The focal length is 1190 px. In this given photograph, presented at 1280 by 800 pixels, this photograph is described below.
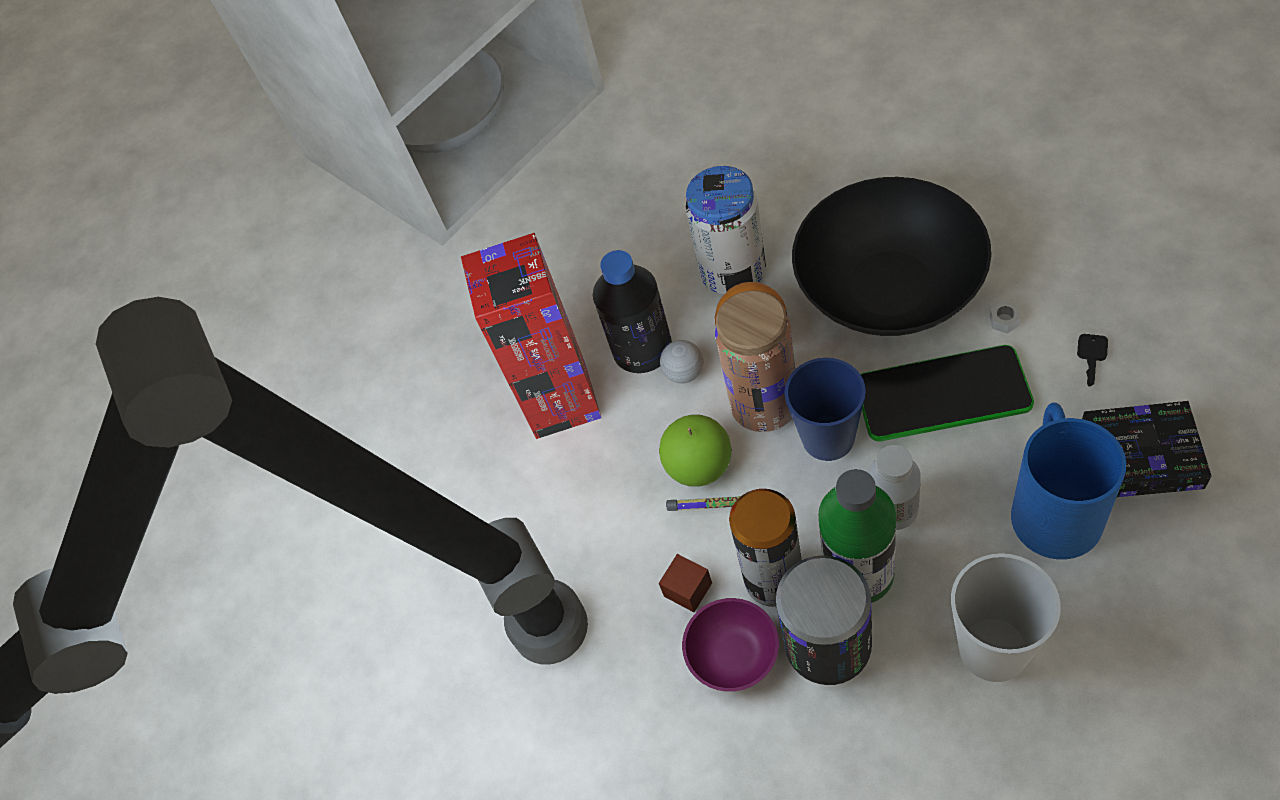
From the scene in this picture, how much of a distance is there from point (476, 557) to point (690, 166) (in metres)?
0.613

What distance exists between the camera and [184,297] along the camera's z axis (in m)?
1.357

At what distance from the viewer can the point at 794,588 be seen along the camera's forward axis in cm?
93.7

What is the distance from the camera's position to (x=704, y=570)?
1042mm

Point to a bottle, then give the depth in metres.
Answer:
(898, 482), 1.002 metres

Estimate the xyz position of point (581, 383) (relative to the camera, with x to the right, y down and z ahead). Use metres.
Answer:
(-0.055, -0.016, 1.119)

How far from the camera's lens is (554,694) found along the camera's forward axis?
1.041 m

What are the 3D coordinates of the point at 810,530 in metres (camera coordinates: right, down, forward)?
(0.155, 0.118, 1.079)

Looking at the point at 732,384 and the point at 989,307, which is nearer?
the point at 732,384

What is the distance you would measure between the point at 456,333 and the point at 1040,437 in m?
0.605

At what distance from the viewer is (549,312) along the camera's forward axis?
1.020 meters

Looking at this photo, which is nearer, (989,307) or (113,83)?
(989,307)

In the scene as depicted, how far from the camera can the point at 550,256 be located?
1.296 m

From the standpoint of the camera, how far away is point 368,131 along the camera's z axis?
121.0 cm

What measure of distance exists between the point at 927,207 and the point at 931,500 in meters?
0.314

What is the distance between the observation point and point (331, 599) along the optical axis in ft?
3.696

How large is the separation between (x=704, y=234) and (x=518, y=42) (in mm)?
456

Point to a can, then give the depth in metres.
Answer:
(764,541), 0.936 metres

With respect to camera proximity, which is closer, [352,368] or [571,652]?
[571,652]
